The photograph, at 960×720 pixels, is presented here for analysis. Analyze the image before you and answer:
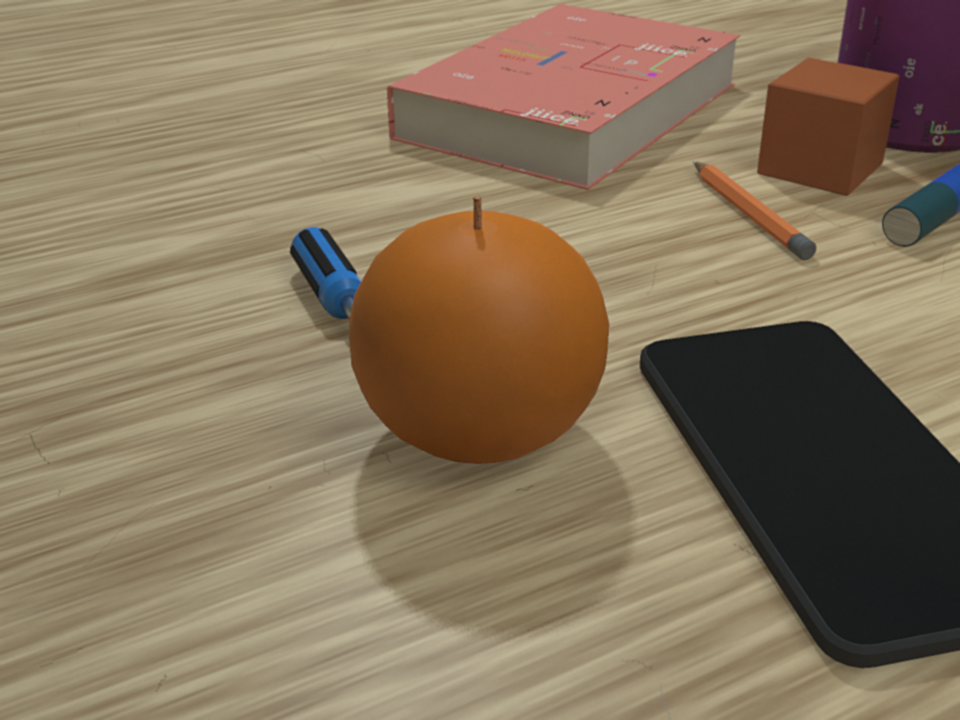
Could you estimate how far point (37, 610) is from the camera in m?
0.327

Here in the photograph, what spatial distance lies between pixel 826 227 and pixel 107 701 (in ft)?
1.196

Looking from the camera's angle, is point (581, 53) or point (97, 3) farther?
point (97, 3)

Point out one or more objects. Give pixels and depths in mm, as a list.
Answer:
- book (563, 93): 586 mm
- pencil (757, 211): 522 mm

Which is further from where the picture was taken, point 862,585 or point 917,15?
point 917,15

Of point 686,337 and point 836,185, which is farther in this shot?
point 836,185

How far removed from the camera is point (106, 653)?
313 mm

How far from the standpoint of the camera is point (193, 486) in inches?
14.67

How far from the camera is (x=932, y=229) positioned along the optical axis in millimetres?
506

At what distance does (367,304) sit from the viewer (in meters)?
0.353

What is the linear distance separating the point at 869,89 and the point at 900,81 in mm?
46

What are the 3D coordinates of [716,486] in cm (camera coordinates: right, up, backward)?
(7.4, -3.9, -36.7)

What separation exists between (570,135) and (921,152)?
184 millimetres

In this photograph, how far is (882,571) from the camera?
0.325 metres

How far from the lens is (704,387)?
402 mm

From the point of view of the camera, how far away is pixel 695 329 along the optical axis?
451 mm

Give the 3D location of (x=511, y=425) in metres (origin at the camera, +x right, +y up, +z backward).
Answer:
(0.009, -0.019, -0.345)

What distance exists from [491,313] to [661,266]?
176mm
